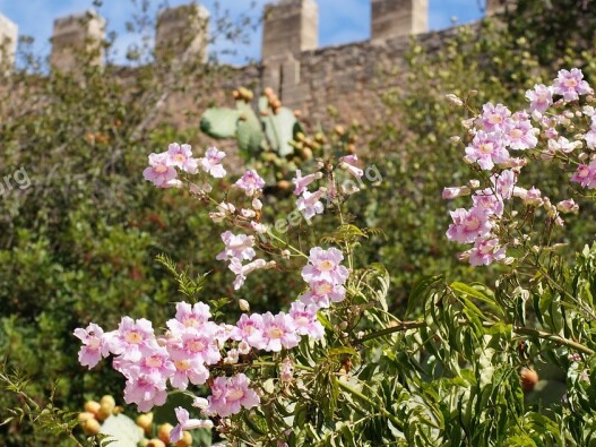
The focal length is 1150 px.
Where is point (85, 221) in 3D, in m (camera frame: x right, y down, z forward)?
(-1.61, -0.02, 8.76)

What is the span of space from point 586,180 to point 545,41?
803cm

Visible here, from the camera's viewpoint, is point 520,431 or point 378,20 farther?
point 378,20

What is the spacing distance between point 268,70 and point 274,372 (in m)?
10.1

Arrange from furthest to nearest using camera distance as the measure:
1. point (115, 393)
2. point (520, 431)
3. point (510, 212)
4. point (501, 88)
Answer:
point (501, 88) → point (115, 393) → point (510, 212) → point (520, 431)

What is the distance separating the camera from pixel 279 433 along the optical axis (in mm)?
2495

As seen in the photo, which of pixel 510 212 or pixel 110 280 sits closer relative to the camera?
pixel 510 212

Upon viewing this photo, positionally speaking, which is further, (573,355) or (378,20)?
(378,20)

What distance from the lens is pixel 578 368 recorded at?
7.38 feet

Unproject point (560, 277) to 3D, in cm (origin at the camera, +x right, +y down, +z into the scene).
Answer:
(60, 12, 261)

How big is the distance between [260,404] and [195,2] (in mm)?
9363

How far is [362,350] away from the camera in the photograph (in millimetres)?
2860

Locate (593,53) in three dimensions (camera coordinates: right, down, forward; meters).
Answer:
(2.64, -1.52, 10.16)

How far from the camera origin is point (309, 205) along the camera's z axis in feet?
9.05

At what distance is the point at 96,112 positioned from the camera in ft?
33.5

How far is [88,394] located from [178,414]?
16.4 feet

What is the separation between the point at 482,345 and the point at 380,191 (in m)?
6.67

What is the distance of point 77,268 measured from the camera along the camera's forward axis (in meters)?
8.49

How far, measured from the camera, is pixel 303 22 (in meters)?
12.4

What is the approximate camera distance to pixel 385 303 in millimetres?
2600

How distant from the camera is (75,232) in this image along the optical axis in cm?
850

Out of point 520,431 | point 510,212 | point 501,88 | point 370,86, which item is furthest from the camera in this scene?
point 370,86

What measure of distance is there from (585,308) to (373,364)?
49 centimetres
